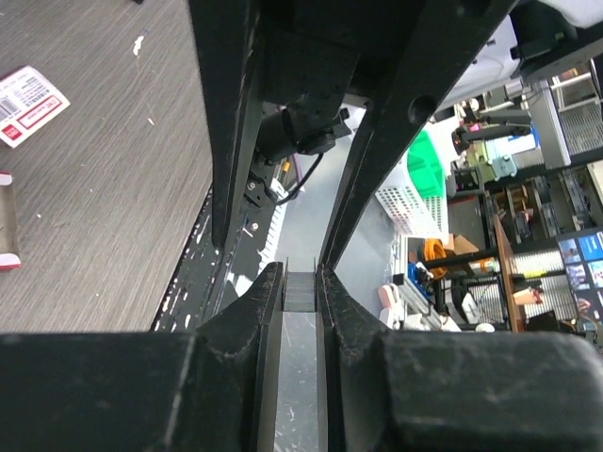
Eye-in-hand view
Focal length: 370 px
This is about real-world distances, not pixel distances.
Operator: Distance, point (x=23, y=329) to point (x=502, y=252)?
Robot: Straight-line distance, point (x=23, y=329) to point (x=502, y=252): 3156mm.
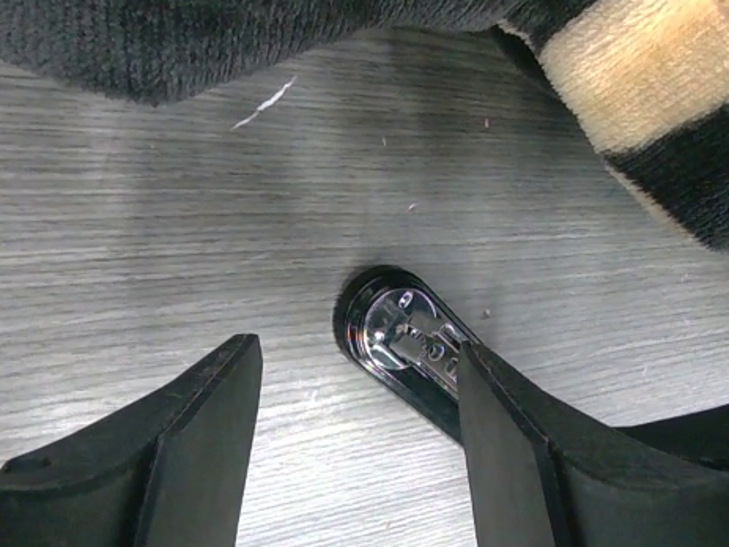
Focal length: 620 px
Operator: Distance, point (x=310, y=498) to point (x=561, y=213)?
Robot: Straight-line distance, point (x=310, y=498) to point (x=561, y=213): 146mm.
